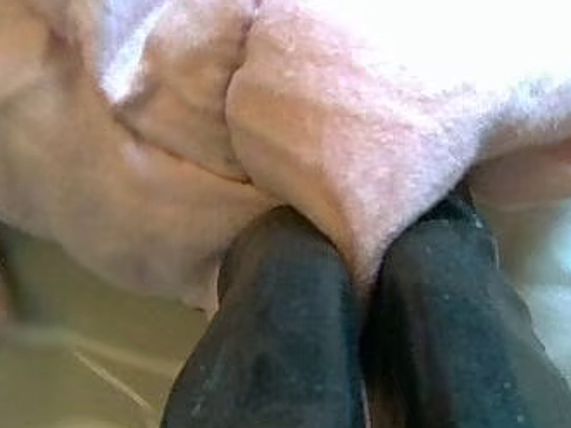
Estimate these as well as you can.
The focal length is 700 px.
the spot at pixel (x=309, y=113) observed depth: 7.5 cm
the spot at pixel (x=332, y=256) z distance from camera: 6.7 cm
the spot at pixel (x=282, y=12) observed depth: 8.4 cm
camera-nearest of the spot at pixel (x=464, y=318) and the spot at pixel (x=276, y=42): The spot at pixel (x=464, y=318)
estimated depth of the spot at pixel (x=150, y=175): 9.5 cm
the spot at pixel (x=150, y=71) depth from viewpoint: 9.5 cm
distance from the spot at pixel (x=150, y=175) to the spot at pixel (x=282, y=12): 2.8 cm
